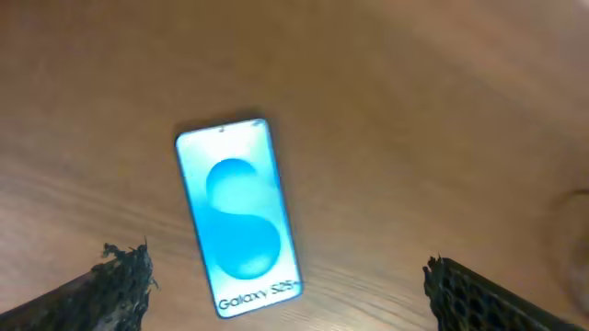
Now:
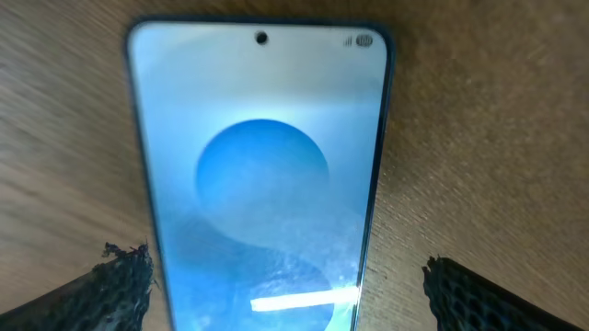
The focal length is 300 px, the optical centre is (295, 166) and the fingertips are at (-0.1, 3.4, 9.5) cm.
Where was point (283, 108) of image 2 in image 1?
[235, 153]
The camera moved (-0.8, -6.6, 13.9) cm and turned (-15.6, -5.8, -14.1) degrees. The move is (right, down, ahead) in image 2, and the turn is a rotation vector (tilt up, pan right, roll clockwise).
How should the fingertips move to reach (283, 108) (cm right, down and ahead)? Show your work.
In image 1: (235, 153)
Lens distortion: small
Without the rotation = (235, 153) rotated by (15.6, 5.8, 14.1) degrees = (279, 58)
Parallax in y = 58 − 108 = -50 px
Pixels from centre = 58 − 166 = -108 px
Depth = (focal length × move down − pixels from centre × move ahead) ÷ parallax = (300 × (-6.6) − (-108) × 13.9) ÷ (-50) = (-1980 − (-1501.2)) ÷ (-50) = -478.8 ÷ (-50) = 9.6 cm
Right of the camera = (x − centre x) × depth ÷ focal length = (283 − 295) × 9.6 ÷ 300 = -0.4 cm
Down from the camera = (y − centre y) × depth ÷ focal length = (108 − 166) × 9.6 ÷ 300 = -1.9 cm
Offset = (right, down, depth) − fingertips = (-0.4, -1.9, 9.6) − (-0.1, 3.4, 9.5) = (-0.3, -5.3, 0.1) cm
Would closing now pinch that exact spot? no
